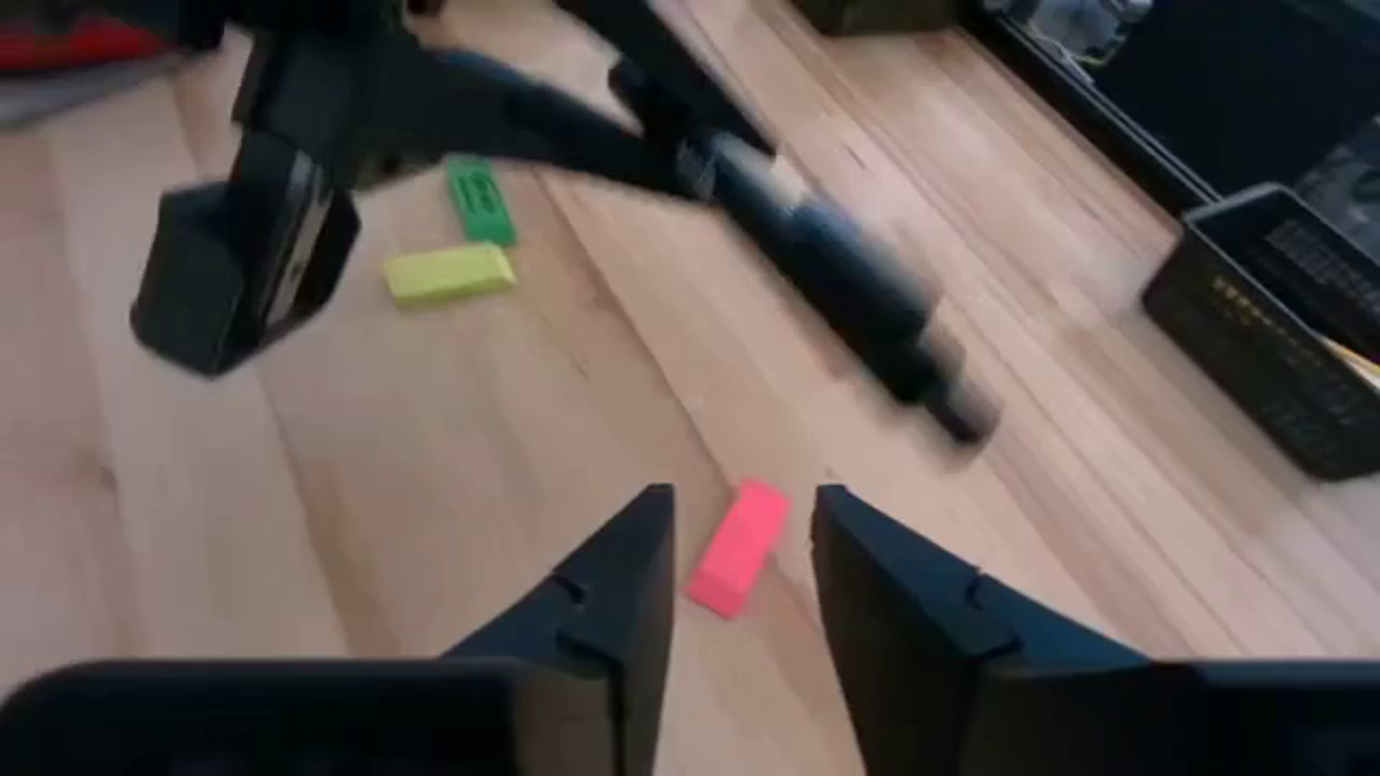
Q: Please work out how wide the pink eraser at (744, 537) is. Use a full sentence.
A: The estimated width of the pink eraser at (744, 537) is 1.8 cm.
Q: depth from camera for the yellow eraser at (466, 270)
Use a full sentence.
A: In this image, the depth of the yellow eraser at (466, 270) is roughly 28.6 cm.
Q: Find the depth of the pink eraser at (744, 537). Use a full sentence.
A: The depth of the pink eraser at (744, 537) is 24.8 cm.
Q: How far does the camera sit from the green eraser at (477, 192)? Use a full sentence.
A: The green eraser at (477, 192) lies at roughly 31.1 cm from the camera.
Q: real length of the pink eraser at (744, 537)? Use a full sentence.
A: The span of the pink eraser at (744, 537) along its longest direction is 5.0 cm.
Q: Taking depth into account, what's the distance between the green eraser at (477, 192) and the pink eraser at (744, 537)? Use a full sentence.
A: A string stretched from the green eraser at (477, 192) to the pink eraser at (744, 537) would measure 19.2 cm.
